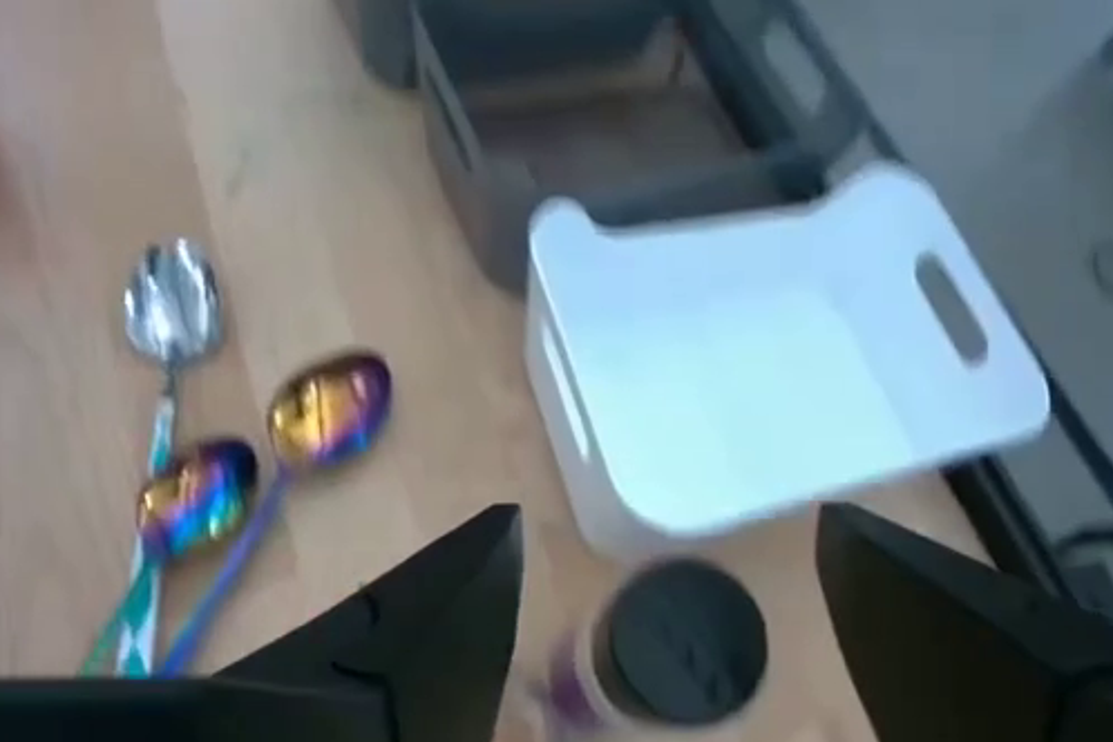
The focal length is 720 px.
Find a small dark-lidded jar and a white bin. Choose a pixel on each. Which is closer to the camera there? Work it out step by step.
Small dark-lidded jar: pixel (687, 640), depth ≈ 18.6 cm
White bin: pixel (776, 356), depth ≈ 36.4 cm
Depths: 18.6 < 36.4
Closer to the camera: small dark-lidded jar
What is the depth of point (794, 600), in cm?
31.6
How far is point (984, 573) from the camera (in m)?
0.079
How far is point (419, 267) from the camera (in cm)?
34.8
